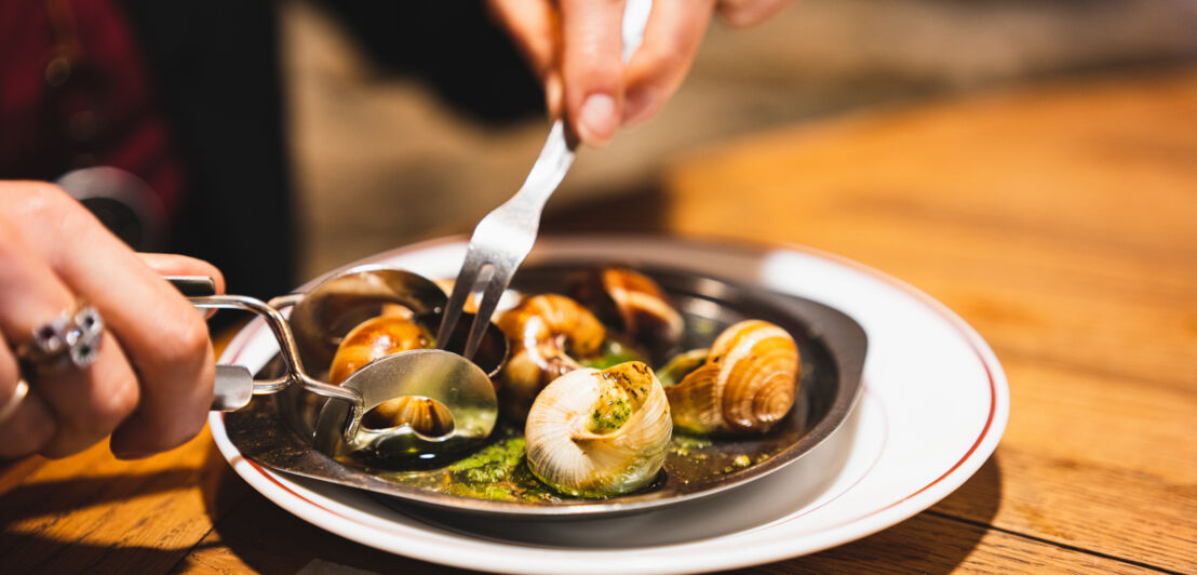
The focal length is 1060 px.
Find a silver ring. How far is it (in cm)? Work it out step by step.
Location: (63, 343)
Edges: (22, 368), (102, 319)
Span in pixels = √((102 - 22)² + (368 - 319)²) = 94 px
Real span ≈ 1.9 cm
Depth = focal length × real span / span in pixels = 1060 × 1.9 / 94 = 21.4 cm
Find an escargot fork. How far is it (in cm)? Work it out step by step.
Location: (505, 242)
Edges: (442, 347), (564, 128)
Span in pixels = √((564 - 442)² + (347 - 128)²) = 251 px
Real span ≈ 7.0 cm
Depth = focal length × real span / span in pixels = 1060 × 7.0 / 251 = 29.6 cm
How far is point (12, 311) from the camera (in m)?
0.21
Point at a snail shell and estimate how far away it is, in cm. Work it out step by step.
Location: (599, 430)
Edges: (528, 463), (667, 400)
Span in pixels = √((667 - 528)² + (463 - 400)²) = 153 px
Real span ≈ 3.7 cm
Depth = focal length × real span / span in pixels = 1060 × 3.7 / 153 = 25.6 cm
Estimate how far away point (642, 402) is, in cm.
25.5
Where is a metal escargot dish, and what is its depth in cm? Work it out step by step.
Location: (575, 390)
Edges: (225, 419), (862, 366)
Span in pixels = √((862 - 225)² + (419 - 366)²) = 639 px
Real span ≈ 17.0 cm
Depth = focal length × real span / span in pixels = 1060 × 17.0 / 639 = 28.2 cm
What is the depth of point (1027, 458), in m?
0.31
